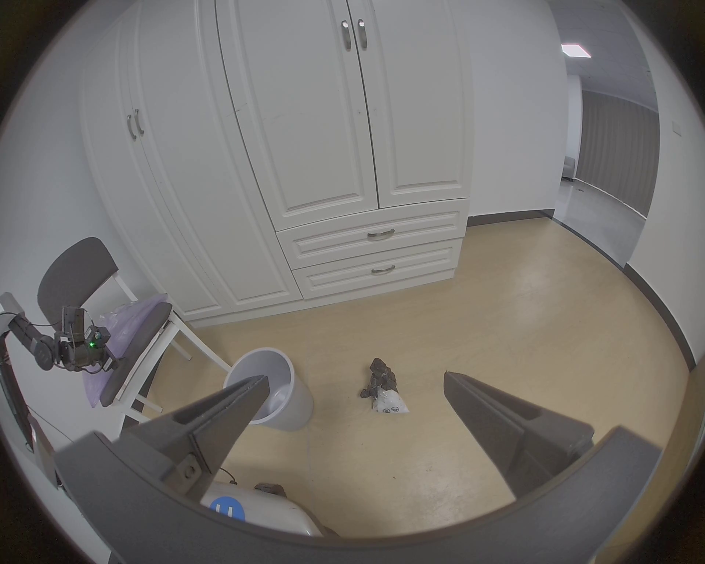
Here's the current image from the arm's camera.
Tell me how far into the scene the spot at column 493, row 197 sits, measured from the camera. approx. 124 centimetres
Please estimate how far the spot at column 217, row 176 lies from the spot at column 245, row 371. approx. 65 centimetres
Estimate the distance between the camera and the spot at column 322, row 372. approx. 70 centimetres
How much more distant than the spot at column 245, row 371 is the spot at column 324, row 313? approx. 41 centimetres
